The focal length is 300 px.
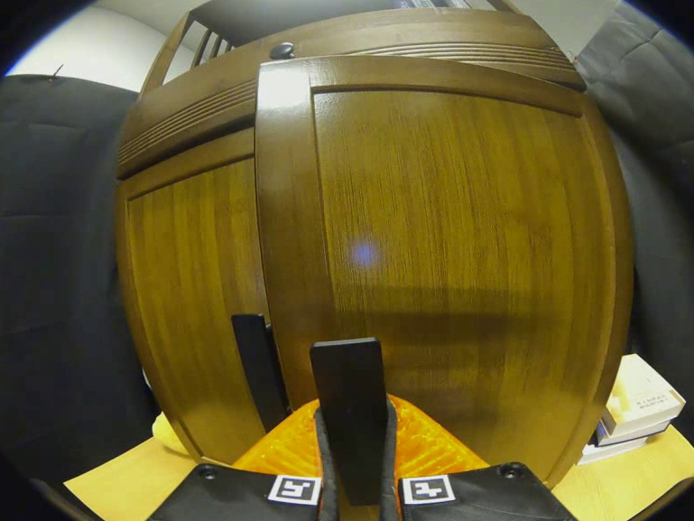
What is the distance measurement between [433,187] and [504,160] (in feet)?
0.196

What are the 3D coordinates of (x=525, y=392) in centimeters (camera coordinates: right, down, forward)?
(14.7, 12.2, 18.4)

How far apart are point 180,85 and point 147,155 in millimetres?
116

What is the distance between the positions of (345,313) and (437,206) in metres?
0.093

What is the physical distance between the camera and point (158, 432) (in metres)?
0.432

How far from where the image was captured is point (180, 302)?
26.6 cm

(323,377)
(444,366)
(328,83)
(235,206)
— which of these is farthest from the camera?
(235,206)

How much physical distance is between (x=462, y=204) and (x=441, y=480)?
0.168 metres

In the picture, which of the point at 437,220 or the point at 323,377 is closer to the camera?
the point at 323,377

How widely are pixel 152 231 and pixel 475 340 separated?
13.24 inches

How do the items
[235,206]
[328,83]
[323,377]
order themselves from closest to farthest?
1. [323,377]
2. [328,83]
3. [235,206]

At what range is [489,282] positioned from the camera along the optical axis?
177 millimetres

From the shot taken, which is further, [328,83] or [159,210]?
[159,210]

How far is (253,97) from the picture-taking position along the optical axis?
0.743ft

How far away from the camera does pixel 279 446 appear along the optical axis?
86 millimetres

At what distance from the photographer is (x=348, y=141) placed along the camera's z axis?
16.3 cm

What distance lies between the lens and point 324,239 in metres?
0.161

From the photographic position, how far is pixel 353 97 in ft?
0.519

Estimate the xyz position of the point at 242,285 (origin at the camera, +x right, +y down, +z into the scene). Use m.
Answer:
(-0.092, 0.024, 0.243)

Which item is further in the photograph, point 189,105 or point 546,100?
point 189,105

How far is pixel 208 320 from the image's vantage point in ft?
0.844

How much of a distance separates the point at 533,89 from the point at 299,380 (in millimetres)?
290

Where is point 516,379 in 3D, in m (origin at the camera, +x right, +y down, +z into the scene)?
(0.134, 0.106, 0.183)
